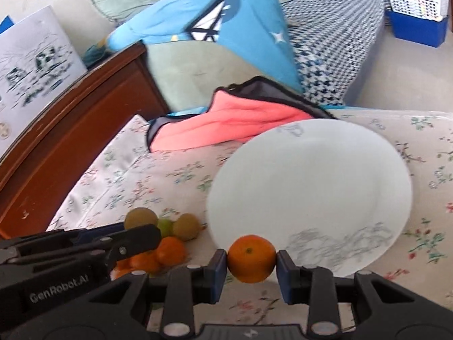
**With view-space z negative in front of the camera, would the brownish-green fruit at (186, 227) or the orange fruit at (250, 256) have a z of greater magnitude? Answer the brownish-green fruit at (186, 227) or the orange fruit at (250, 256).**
the brownish-green fruit

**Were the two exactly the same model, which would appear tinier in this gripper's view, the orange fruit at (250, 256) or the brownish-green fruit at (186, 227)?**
the brownish-green fruit

